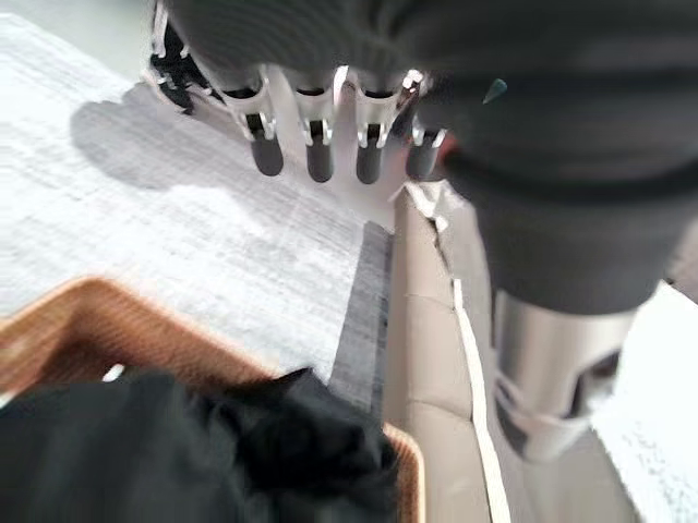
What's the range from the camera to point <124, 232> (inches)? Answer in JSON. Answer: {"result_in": 26.1}
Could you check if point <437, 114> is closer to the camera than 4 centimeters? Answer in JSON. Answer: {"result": false}
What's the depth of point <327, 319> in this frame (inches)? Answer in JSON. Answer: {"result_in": 31.2}
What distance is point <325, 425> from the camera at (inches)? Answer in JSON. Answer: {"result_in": 12.3}
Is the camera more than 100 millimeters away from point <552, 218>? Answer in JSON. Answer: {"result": false}
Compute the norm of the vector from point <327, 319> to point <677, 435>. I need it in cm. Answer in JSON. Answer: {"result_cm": 60.6}
